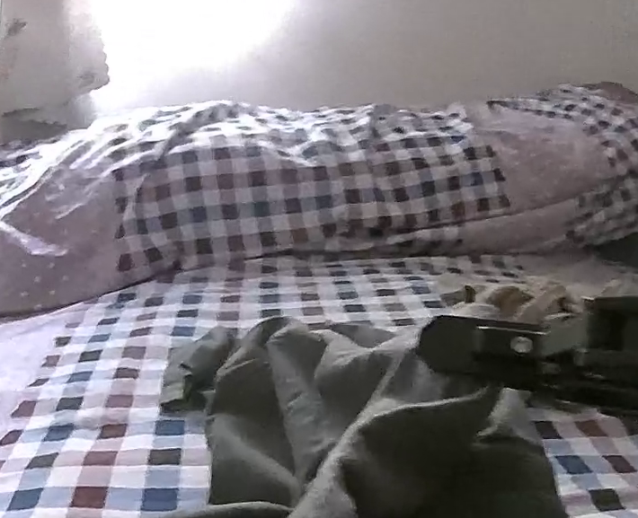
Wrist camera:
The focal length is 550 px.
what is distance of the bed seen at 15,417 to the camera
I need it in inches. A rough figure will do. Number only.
17
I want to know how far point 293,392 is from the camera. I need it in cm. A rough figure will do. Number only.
35
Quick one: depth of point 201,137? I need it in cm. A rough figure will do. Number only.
89
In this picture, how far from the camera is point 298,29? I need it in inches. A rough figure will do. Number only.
52
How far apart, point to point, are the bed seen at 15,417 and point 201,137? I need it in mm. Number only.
568
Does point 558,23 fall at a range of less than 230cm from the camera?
Yes.
